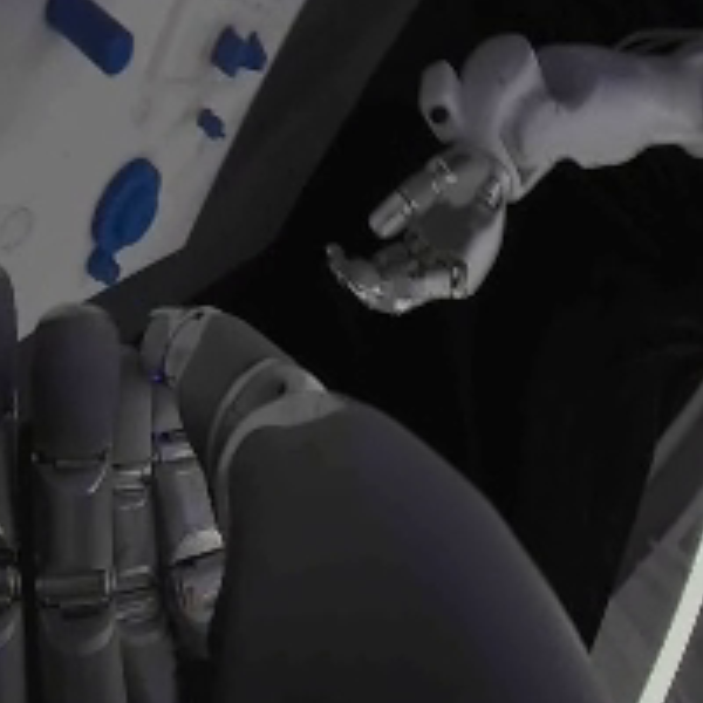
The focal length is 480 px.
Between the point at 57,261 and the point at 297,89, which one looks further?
the point at 297,89

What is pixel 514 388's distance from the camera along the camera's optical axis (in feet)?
3.321

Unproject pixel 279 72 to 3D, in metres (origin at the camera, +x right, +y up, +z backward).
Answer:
(-0.063, 0.218, -0.435)

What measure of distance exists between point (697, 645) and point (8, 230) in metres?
2.627

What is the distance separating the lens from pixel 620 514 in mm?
1255

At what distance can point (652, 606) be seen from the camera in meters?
2.417

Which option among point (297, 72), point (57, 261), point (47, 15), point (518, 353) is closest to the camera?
point (47, 15)

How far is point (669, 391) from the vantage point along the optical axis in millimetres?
1349

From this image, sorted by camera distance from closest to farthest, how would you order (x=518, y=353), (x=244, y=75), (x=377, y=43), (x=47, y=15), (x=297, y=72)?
(x=47, y=15), (x=244, y=75), (x=297, y=72), (x=377, y=43), (x=518, y=353)

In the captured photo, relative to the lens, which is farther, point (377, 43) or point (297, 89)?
point (377, 43)

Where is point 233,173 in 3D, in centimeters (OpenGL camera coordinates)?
(-12.5, 16.0, -50.7)

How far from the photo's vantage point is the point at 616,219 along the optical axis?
122.4 cm

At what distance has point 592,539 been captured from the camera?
3.852 feet

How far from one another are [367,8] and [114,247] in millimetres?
392

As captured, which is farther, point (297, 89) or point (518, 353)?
point (518, 353)

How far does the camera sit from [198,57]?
11.21 inches

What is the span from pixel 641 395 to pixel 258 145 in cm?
126.0

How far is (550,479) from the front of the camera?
1.070 meters

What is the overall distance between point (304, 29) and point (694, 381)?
149.4 cm

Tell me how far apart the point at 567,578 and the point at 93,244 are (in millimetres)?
1212

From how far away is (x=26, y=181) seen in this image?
0.647ft

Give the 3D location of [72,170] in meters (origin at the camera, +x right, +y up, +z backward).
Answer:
(-0.151, 0.087, -0.232)

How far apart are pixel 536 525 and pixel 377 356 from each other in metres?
0.517
